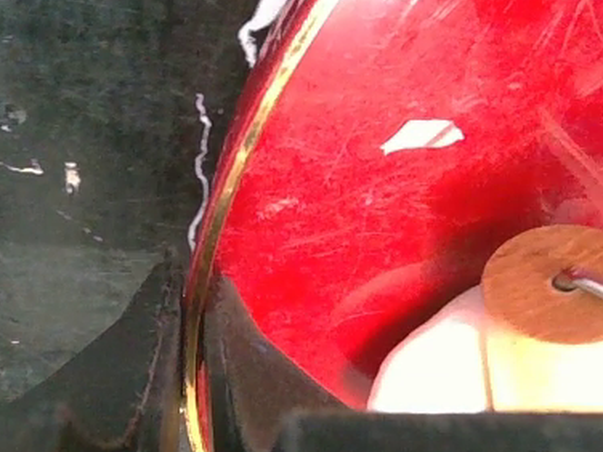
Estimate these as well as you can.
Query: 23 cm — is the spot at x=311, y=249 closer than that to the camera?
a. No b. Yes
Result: b
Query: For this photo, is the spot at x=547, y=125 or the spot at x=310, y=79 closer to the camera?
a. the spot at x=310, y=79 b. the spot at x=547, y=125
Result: a
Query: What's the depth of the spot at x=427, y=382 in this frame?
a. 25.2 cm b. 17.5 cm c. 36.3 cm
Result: b
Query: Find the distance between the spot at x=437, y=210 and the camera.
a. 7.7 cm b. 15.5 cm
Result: b
